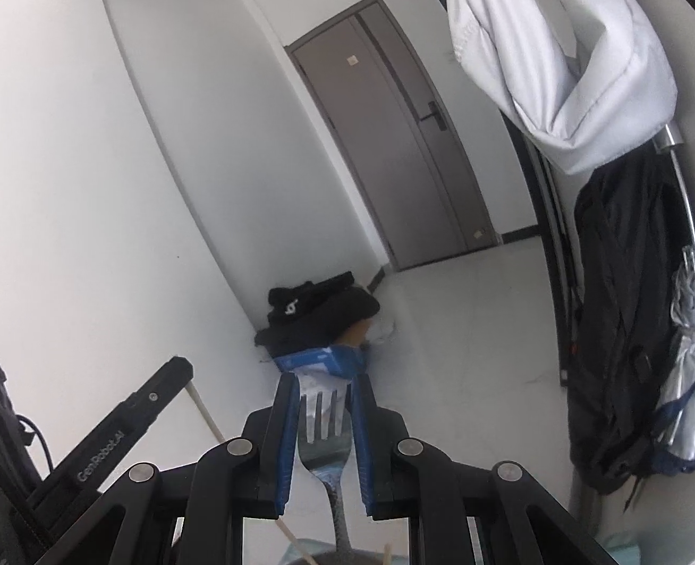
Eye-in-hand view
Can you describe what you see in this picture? A black gripper is around a metal fork in a room with pale walls, a closed door, a pile of dark items on a blue box, and a black bag and white fabric hanging on the right.
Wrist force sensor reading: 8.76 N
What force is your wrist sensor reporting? 8.76 N
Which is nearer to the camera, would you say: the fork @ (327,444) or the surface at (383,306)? The fork @ (327,444)
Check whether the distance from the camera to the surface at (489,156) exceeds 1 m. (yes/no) Yes
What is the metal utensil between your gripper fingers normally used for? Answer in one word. Eating
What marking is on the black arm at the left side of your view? It has the text "GenRobot.AI" printed in light letters.
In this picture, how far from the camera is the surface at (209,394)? 1.1 m
